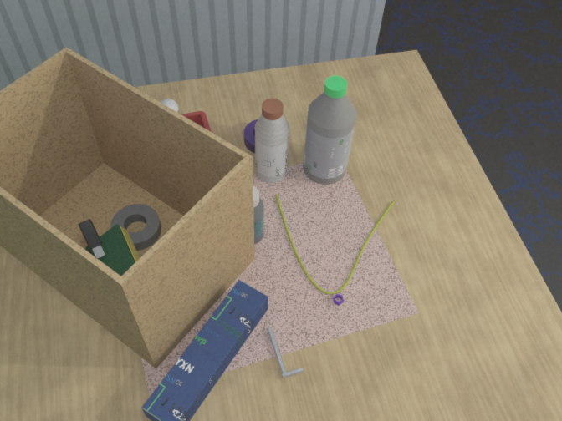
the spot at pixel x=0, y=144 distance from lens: 722 millimetres
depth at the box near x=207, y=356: 695 millimetres
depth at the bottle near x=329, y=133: 807 millimetres
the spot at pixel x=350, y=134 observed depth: 830 millimetres
